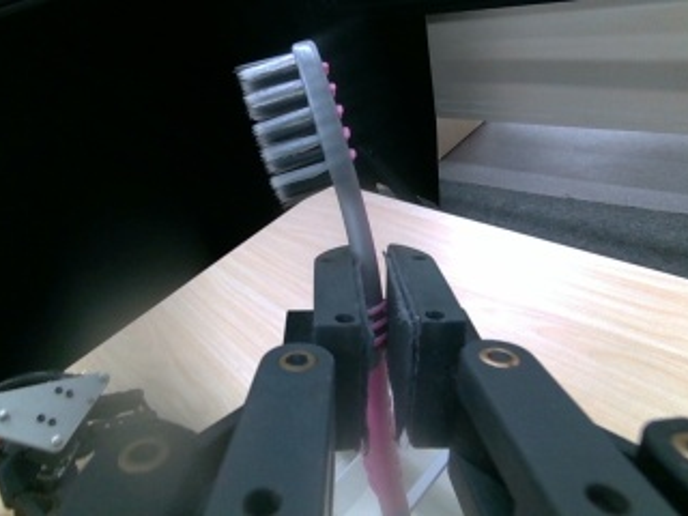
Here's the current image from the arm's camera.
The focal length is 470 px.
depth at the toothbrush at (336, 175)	0.092 meters
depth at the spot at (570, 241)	1.461 meters
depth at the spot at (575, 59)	1.350 meters
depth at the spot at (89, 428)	0.347 meters
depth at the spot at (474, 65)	1.571 meters
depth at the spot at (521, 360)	0.070 meters
